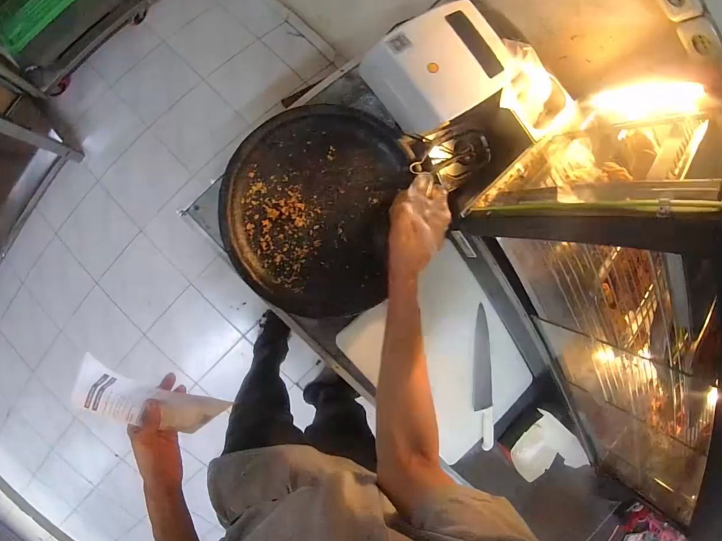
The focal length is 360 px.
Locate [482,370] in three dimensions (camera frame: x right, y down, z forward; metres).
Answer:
(0.273, 0.218, 0.751)

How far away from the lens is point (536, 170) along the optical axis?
0.580 meters

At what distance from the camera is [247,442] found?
628 millimetres

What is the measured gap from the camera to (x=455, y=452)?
0.730m

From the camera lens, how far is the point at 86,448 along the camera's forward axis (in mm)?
1142

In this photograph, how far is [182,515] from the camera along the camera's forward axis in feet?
1.159

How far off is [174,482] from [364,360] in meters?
0.386

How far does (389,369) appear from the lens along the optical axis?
0.465 m

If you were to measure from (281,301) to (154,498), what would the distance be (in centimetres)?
36.7

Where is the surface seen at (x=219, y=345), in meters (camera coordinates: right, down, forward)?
(-0.555, 0.295, 1.334)

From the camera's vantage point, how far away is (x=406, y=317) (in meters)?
0.481

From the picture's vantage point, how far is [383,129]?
2.082 feet

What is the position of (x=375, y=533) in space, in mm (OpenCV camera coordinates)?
(19, 243, 272)

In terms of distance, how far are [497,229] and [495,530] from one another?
1.410ft

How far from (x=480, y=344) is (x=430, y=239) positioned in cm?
34.3

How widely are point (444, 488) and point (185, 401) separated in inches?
13.54

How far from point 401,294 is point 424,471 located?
23.4 centimetres

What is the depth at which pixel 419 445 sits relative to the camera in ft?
1.306
